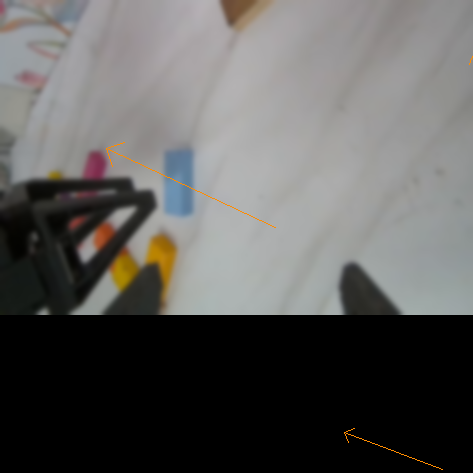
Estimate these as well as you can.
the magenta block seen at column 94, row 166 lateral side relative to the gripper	left
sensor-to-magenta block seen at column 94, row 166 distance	15.3 inches
